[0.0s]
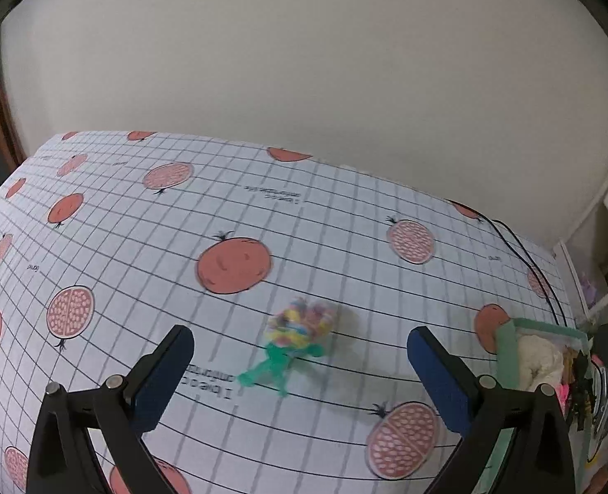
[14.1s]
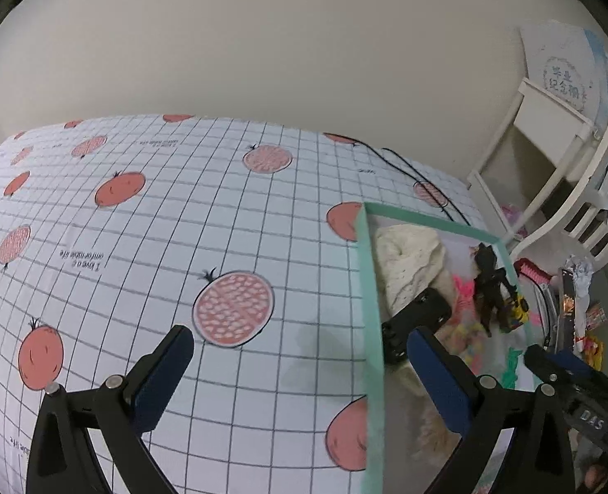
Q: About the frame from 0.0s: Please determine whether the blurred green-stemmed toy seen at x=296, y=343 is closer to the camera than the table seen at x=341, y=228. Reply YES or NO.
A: YES
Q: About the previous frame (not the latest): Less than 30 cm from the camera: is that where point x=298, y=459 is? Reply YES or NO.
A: YES
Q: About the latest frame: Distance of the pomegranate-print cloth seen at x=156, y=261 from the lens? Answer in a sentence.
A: Seen from the camera, the pomegranate-print cloth seen at x=156, y=261 lies at a depth of 20.5 cm.
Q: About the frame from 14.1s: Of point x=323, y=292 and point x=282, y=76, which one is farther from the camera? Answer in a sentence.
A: As for point x=282, y=76 and point x=323, y=292, the farther away is point x=282, y=76.
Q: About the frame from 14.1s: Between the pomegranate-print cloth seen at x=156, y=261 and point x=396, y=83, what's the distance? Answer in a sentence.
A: A string stretched from the pomegranate-print cloth seen at x=156, y=261 to point x=396, y=83 would measure 48.5 cm.
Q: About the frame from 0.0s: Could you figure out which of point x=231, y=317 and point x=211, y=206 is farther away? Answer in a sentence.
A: As for point x=231, y=317 and point x=211, y=206, the farther away is point x=211, y=206.
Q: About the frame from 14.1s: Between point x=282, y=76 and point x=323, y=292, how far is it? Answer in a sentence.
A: The distance of point x=323, y=292 from point x=282, y=76 is about 40.1 cm.
